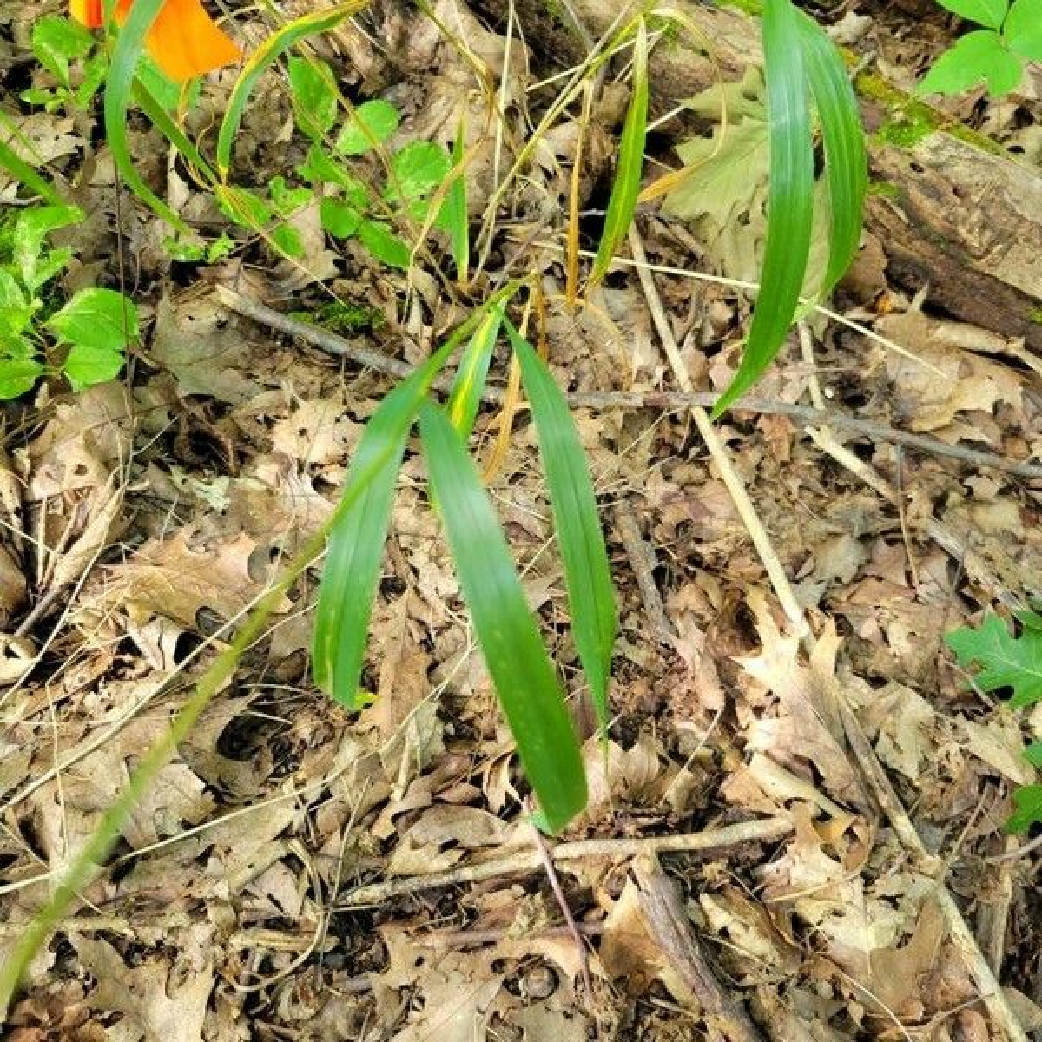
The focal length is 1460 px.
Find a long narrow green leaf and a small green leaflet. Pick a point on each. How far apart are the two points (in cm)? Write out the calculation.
Long narrow green leaf: at (504, 624), depth ≈ 56.9 cm
Small green leaflet: at (975, 66), depth ≈ 89.3 cm
Gap across the image ≈ 42.6 cm
Depth gap = 89.3 − 56.9 = 32.4 cm
Distance = √(gap across the image² + depth gap²) = √(42.6² + 32.4²) = 53.5 cm
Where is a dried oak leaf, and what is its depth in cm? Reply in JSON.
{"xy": [183, 579], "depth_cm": 87.3}
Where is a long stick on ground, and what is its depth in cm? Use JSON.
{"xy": [570, 855], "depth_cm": 84.0}
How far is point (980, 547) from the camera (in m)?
0.99
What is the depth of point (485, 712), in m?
0.89
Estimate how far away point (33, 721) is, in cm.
83.1
